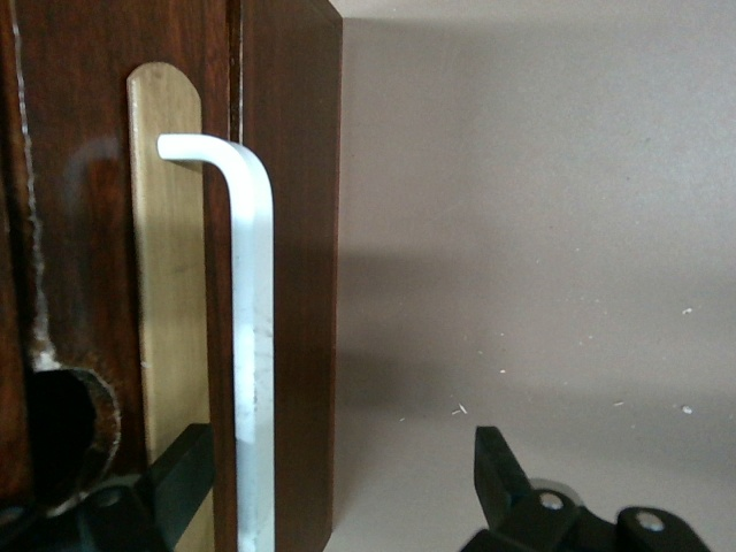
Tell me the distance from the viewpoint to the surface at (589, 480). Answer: 25.8cm
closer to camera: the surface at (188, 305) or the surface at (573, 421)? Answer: The surface at (188, 305)
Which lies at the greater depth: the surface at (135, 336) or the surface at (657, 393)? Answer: The surface at (657, 393)
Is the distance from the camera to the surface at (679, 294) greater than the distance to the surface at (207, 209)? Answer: Yes
